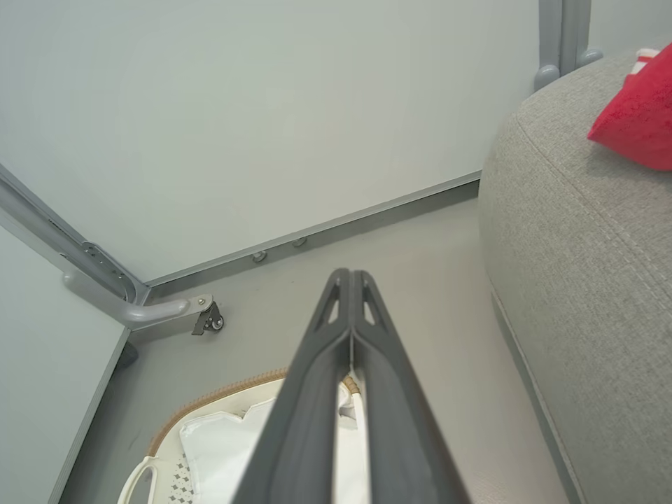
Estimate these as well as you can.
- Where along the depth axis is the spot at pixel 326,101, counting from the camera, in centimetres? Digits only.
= 57.2
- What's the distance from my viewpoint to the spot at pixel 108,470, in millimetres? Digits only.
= 623
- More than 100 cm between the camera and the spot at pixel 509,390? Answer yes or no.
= No
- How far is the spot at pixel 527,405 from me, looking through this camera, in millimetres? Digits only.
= 442
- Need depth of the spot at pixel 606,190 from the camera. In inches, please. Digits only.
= 8.6
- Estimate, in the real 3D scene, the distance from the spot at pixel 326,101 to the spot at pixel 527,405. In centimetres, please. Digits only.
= 54.0
